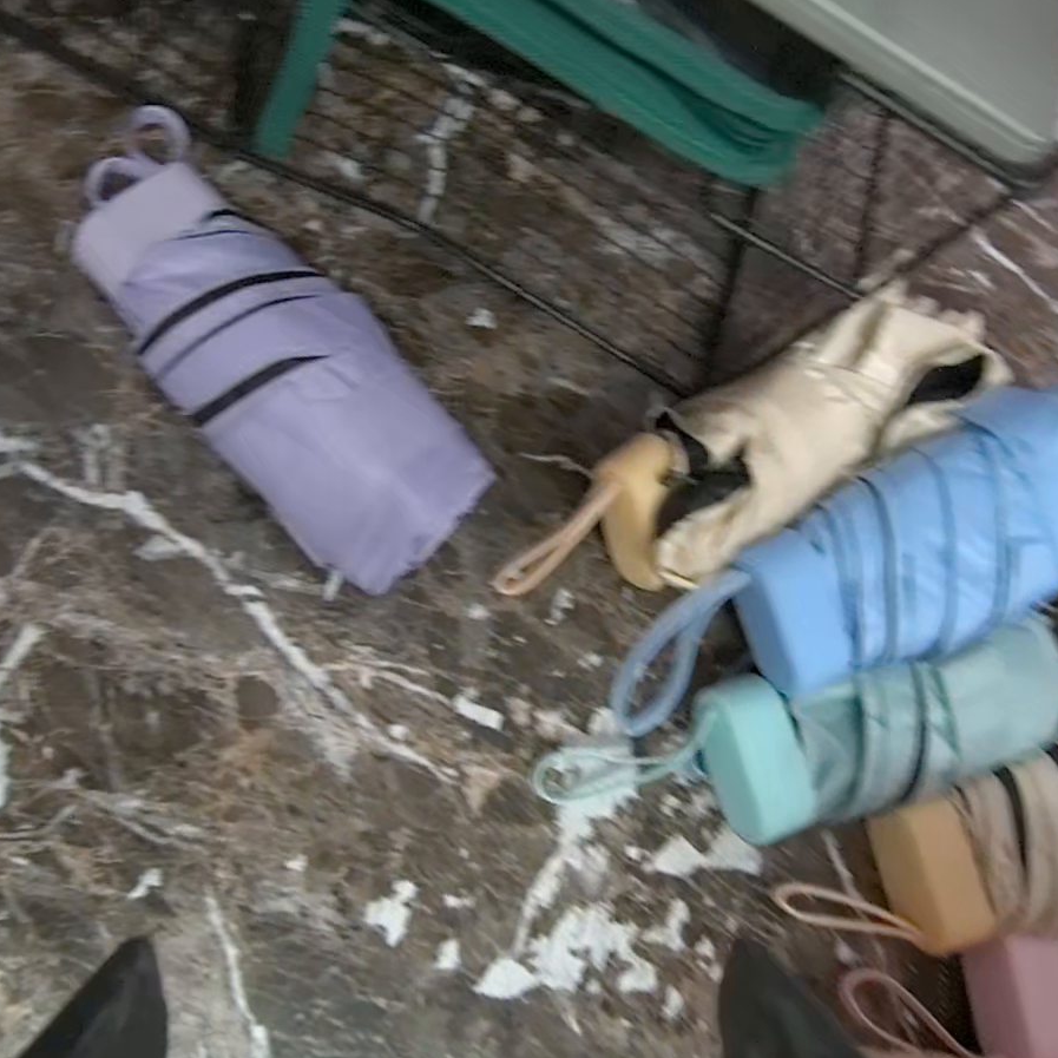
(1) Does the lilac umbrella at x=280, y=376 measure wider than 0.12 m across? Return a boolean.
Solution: false
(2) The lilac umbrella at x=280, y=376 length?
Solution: Roughly 0.192 m at its longest.
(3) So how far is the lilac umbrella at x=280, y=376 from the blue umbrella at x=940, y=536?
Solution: The distance is about 0.233 m.
